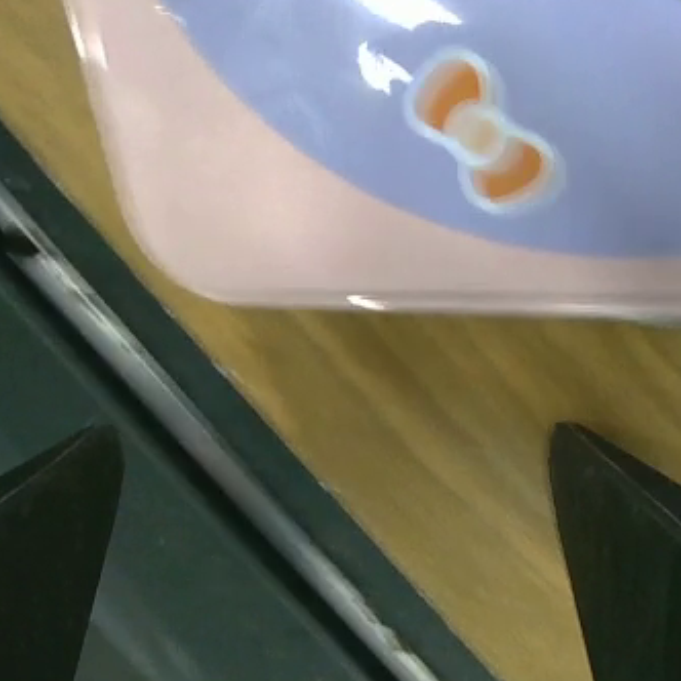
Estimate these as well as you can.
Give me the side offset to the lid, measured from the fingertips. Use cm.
From here, 4.6 cm to the right.
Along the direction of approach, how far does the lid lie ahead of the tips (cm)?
1.8 cm forward.
